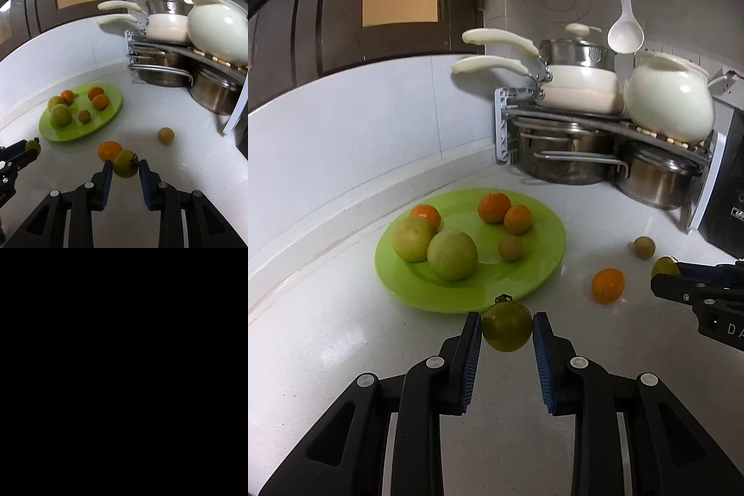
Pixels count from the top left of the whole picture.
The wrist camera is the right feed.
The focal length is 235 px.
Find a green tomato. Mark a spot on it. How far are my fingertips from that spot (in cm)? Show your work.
Where the fingertips would meet: pixel (506, 319), depth ~ 13.1 cm
Green tomato: pixel (507, 330), depth ~ 11.5 cm
Ahead = object depth - fingertip depth = 11.5 - 13.1 = -1.6 cm
Right of the fingertips ~ 0.0 cm
Down from the fingertips ~ 0.2 cm
Total distance = sqrt(ahead**2 + right**2 + down**2) = sqrt((-1.6)**2 + 0.0**2 + 0.2**2) = 1.6 cm
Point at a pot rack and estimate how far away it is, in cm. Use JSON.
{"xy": [605, 126], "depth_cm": 29.0}
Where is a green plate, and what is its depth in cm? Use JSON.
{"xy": [543, 267], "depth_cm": 22.6}
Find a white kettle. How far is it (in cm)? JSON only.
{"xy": [669, 107], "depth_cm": 20.8}
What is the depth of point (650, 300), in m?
0.209
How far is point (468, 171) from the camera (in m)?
0.441
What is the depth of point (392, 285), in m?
0.207
